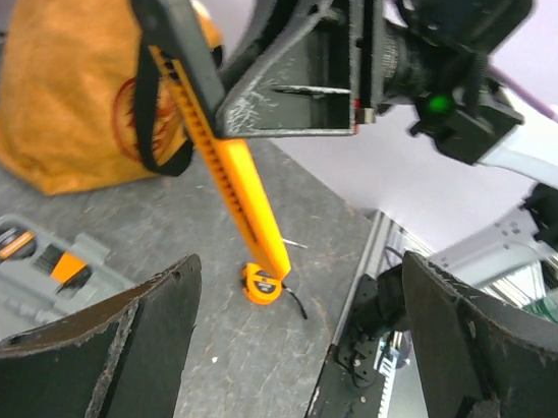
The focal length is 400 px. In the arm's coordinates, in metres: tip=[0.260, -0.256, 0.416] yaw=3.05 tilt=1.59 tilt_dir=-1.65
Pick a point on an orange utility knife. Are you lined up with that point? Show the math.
Orange utility knife: pixel (162, 8)
Going straight down, the gripper lands: below the image
Error right in the image ≈ -0.077 m
Error up in the image ≈ 0.072 m
Image right, in the arm's axes = (cos(yaw), sin(yaw)) = (cos(3.05), sin(3.05)) = (-0.996, 0.091)
Image up, in the arm's axes = (-sin(yaw), cos(yaw)) = (-0.091, -0.996)
Move = error right × image right + error up × image up = -0.077 × (-0.996, 0.091) + 0.072 × (-0.091, -0.996) = (0.070, -0.079) m
Goal = tip + move = (0.260, -0.256) + (0.070, -0.079) = (0.330, -0.335) m
Distance to move = √(0.070² + (-0.079)²) = 0.106 m
Lined up (within 0.02 m)? 0.106 ≥ 0.02, so no
